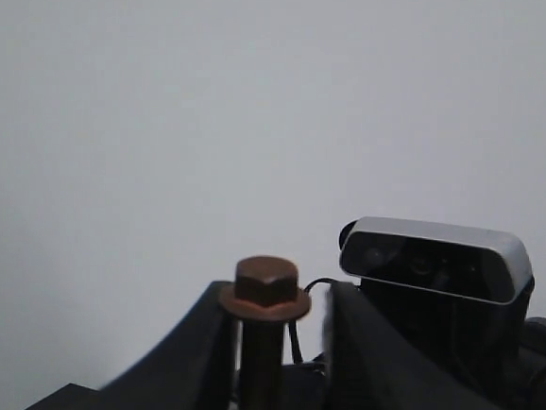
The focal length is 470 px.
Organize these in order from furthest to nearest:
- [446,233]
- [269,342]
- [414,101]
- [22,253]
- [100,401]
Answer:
[22,253], [414,101], [446,233], [269,342], [100,401]

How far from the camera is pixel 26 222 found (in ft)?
2.360

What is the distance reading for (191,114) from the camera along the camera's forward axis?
616 millimetres

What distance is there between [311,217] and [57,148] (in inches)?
14.99

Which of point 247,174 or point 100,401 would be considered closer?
point 100,401

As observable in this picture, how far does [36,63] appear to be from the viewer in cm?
64.6

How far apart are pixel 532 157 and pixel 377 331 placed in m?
0.529

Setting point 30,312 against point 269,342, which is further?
point 30,312

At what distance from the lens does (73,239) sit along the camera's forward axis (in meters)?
0.707

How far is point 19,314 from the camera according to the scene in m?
0.765

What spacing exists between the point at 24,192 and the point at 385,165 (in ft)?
1.739

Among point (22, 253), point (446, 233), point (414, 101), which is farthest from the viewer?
point (22, 253)

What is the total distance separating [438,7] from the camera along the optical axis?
522 millimetres

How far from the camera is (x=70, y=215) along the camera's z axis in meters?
0.699

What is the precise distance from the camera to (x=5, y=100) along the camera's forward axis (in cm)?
67.1

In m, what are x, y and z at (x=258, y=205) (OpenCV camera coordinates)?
(-0.020, 0.001, 0.626)

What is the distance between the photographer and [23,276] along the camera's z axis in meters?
0.745

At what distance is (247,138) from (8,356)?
1.813ft

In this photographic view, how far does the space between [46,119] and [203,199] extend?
25.6 cm

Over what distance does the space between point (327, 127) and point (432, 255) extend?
1.306ft

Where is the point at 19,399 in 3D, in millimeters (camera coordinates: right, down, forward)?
(-417, 319, 788)

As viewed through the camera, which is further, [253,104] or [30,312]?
[30,312]

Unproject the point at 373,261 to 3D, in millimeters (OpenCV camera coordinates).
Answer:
(46, 26, 214)
